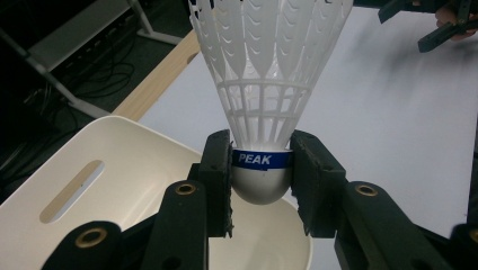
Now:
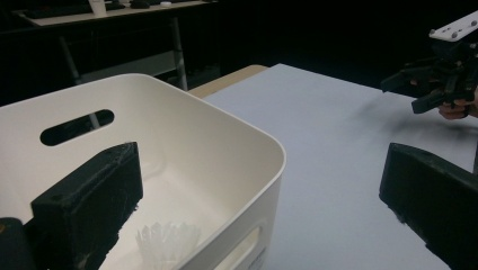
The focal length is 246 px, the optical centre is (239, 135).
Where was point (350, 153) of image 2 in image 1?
[353, 109]
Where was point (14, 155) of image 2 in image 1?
[31, 245]
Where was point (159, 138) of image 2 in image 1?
[160, 159]
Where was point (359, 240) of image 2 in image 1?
hidden
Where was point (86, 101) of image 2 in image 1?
[71, 164]
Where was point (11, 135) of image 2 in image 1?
[17, 232]
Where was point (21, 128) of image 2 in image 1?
[23, 221]
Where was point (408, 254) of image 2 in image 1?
[422, 216]
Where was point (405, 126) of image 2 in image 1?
[406, 56]
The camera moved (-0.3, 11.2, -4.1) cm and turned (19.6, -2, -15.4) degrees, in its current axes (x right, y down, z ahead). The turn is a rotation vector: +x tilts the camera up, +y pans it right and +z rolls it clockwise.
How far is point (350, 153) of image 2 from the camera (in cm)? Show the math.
Same point in image 1: (353, 109)
Lens distortion: small
Without the rotation = (353, 109) rotated by (-19.6, 2, 15.4) degrees = (360, 229)
Parallax in y = 229 - 153 = 76 px
Pixels from centre = 229 - 135 = 94 px
Depth = (focal length * move down - pixels from centre * move ahead) / parallax = (246 * 11.2 - 94 * (-4.1)) / 76 = (2755.2 - (-385.4)) / 76 = 3140.6 / 76 = 41.3 cm
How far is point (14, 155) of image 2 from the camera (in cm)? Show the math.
Same point in image 1: (31, 245)
Lens distortion: small
Without the rotation = (31, 245) rotated by (-19.6, 2, 15.4) degrees = (-31, 285)
Parallax in y = 285 - 155 = 130 px
Pixels from centre = 285 - 135 = 150 px
Depth = (focal length * move down - pixels from centre * move ahead) / parallax = (246 * 11.2 - 150 * (-4.1)) / 130 = (2755.2 - (-615)) / 130 = 3370.2 / 130 = 25.9 cm
